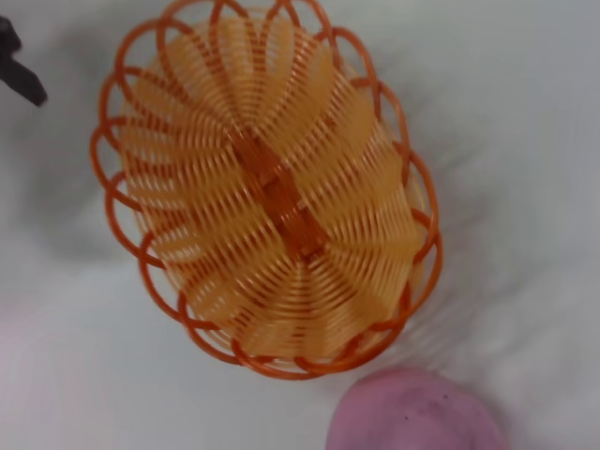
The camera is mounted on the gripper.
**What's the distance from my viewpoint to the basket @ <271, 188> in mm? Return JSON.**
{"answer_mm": 256}

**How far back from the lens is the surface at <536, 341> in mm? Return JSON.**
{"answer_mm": 222}

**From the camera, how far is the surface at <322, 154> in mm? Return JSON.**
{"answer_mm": 254}

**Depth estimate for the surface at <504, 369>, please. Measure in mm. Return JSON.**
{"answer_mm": 222}

